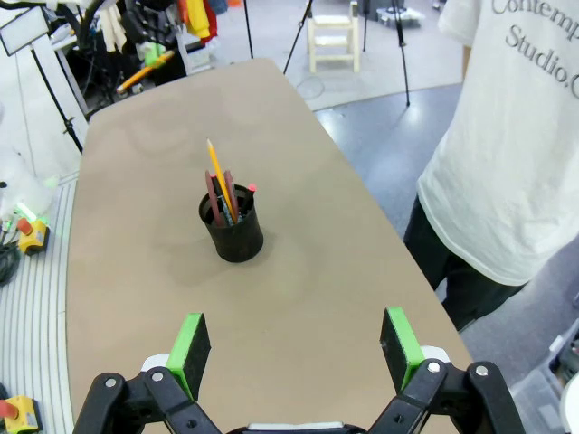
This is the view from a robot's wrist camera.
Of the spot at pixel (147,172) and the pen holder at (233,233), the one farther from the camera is the spot at pixel (147,172).
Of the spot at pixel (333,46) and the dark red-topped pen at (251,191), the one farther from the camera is the spot at pixel (333,46).
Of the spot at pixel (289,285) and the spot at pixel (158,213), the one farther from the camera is the spot at pixel (158,213).
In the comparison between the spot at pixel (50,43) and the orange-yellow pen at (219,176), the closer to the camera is the orange-yellow pen at (219,176).
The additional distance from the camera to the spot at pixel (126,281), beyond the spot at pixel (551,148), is 17.8cm.
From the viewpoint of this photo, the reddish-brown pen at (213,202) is 48.0cm away.
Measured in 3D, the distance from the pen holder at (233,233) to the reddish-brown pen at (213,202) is 6.0cm.
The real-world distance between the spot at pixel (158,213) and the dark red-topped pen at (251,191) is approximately 24.1cm.
